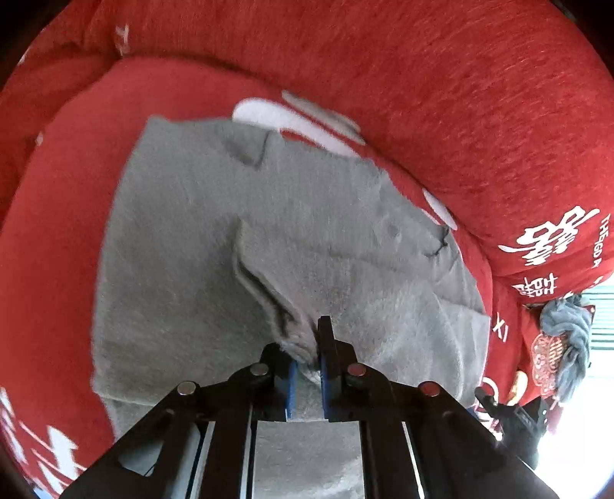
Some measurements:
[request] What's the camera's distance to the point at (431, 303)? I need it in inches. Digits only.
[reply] 8.3
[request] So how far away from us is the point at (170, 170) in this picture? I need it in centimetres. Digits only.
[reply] 11.4
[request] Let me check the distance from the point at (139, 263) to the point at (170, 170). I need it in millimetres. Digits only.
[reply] 56
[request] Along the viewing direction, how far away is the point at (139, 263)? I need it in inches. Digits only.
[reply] 4.0
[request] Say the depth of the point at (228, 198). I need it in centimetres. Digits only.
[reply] 13.1
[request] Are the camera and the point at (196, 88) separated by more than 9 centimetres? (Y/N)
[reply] Y
